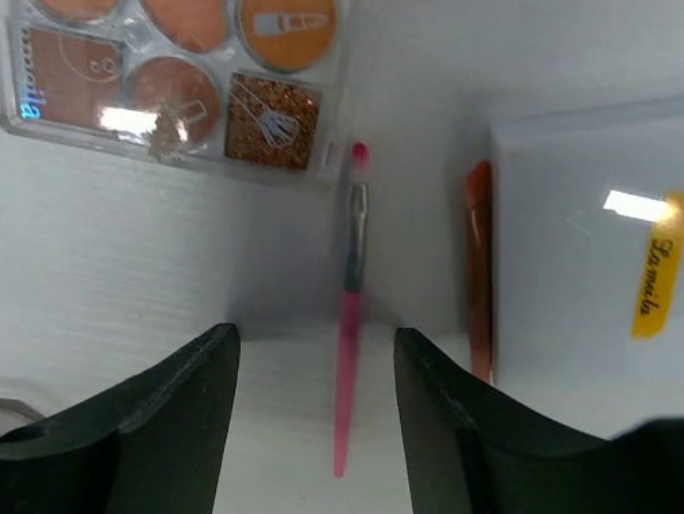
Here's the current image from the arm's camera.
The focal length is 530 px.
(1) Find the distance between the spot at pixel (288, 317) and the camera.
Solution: ~14.6 cm
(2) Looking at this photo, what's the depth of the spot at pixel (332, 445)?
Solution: ~17.6 cm
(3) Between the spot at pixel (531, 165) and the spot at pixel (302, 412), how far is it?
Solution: ~10.2 cm
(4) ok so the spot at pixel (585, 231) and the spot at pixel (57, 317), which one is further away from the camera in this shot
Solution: the spot at pixel (57, 317)
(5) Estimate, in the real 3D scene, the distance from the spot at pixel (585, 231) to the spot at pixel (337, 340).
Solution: ~7.0 cm
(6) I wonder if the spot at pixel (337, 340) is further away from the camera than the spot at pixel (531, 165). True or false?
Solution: true
